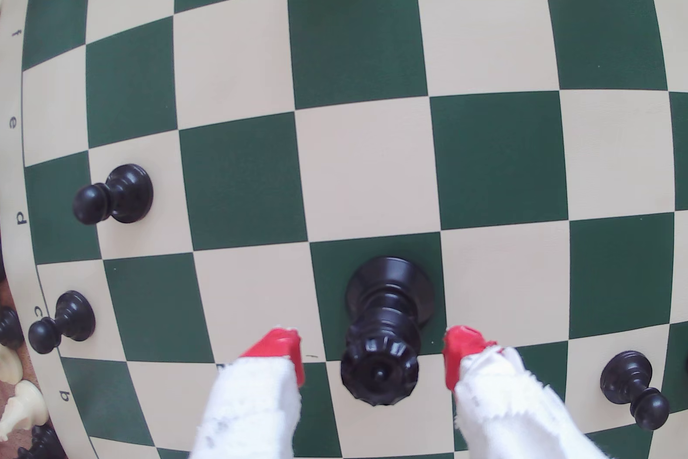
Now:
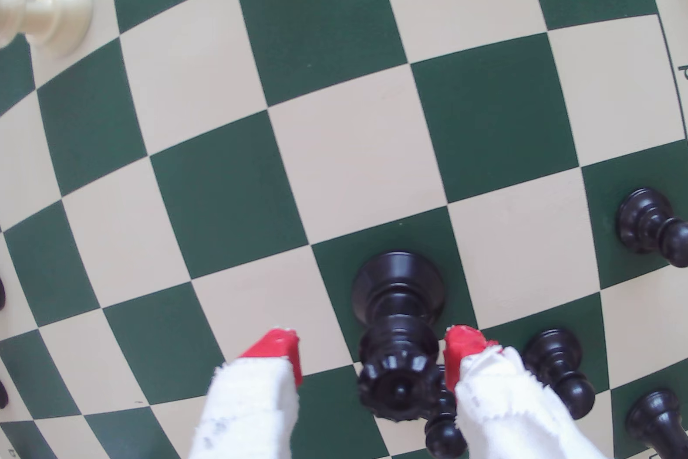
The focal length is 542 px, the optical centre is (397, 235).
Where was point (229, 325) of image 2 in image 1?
[459, 288]
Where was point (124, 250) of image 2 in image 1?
[360, 189]
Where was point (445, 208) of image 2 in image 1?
[669, 216]
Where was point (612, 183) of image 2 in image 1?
out of view
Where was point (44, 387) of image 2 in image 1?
[163, 329]
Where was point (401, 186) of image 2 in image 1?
[644, 190]
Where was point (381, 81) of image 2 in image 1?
[646, 99]
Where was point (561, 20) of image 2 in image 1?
out of view
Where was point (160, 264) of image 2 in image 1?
[403, 212]
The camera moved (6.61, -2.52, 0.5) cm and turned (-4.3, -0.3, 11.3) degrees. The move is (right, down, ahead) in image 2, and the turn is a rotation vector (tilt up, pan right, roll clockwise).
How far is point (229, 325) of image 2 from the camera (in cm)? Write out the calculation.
Match in image 1: (459, 288)
Lens distortion: too large to triangulate
Depth ≈ 14.3 cm
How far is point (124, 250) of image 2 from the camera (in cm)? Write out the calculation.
Match in image 1: (360, 189)
Lens distortion: too large to triangulate
Depth ≈ 13.6 cm
